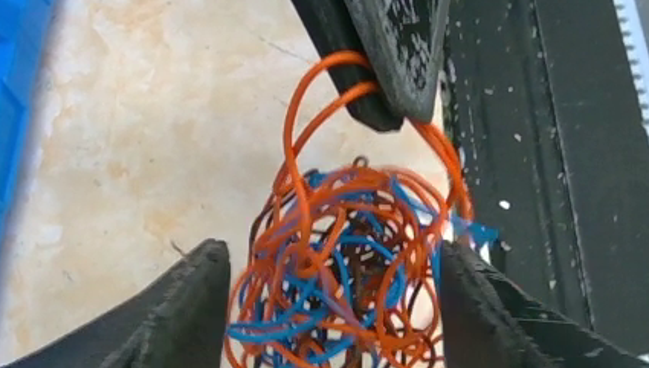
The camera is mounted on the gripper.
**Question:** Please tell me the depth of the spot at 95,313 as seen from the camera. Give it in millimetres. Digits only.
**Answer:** 384

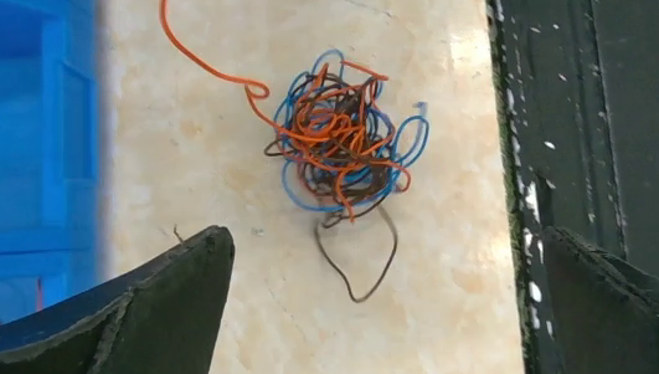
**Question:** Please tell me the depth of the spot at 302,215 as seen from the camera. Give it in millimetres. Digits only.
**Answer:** 360

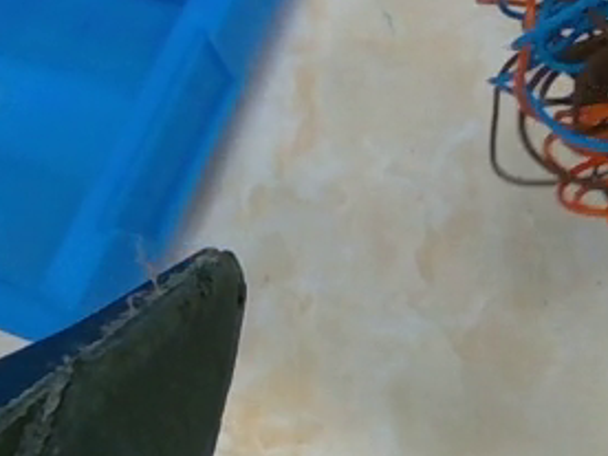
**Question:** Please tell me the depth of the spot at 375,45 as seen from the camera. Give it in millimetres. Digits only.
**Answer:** 371

